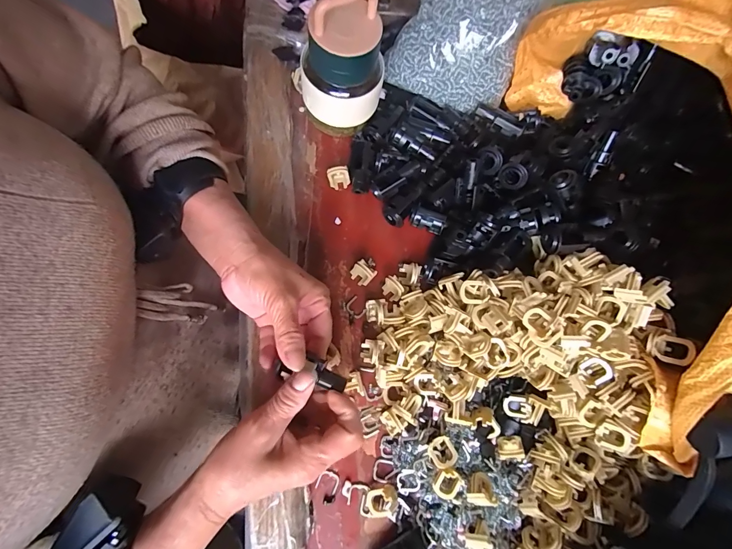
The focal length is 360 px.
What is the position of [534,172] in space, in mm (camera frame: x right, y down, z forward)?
(162, -97, 346)

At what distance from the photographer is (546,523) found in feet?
1.03

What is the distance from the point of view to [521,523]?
1.053 feet

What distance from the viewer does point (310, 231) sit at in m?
0.37

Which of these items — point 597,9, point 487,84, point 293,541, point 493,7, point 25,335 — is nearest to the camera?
point 25,335

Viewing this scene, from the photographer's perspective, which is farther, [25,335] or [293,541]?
[293,541]

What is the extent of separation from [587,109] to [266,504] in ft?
1.61

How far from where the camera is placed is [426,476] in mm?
320

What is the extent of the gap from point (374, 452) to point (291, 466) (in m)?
0.12

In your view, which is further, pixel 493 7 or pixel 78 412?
pixel 493 7

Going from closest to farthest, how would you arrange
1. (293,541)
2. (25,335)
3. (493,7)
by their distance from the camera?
1. (25,335)
2. (293,541)
3. (493,7)

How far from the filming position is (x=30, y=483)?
18.3cm

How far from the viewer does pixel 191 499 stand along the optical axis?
23.3cm

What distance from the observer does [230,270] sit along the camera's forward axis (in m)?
0.28

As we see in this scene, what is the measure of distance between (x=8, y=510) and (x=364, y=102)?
368 mm

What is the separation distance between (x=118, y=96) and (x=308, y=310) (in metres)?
0.22

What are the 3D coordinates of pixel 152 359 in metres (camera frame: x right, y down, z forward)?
(-0.170, 0.068, 0.287)

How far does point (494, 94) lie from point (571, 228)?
15.9 centimetres

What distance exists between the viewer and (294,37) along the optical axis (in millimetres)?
395

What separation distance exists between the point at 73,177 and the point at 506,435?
0.39 metres

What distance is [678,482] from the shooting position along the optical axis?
0.30 metres

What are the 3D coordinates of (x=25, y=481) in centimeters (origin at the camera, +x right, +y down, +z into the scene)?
(-17.0, 10.3, 18.0)

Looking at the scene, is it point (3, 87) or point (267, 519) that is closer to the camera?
point (3, 87)
